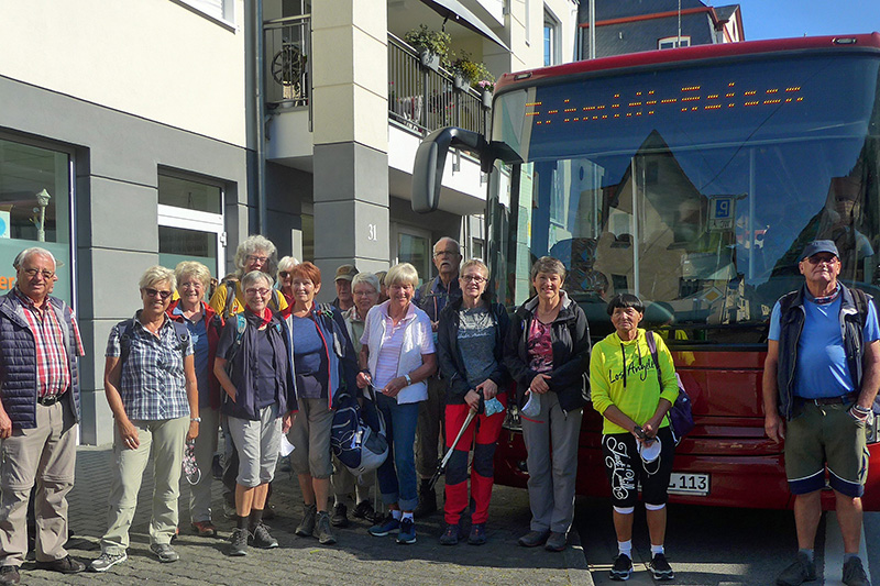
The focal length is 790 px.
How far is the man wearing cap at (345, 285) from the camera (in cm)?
646.5
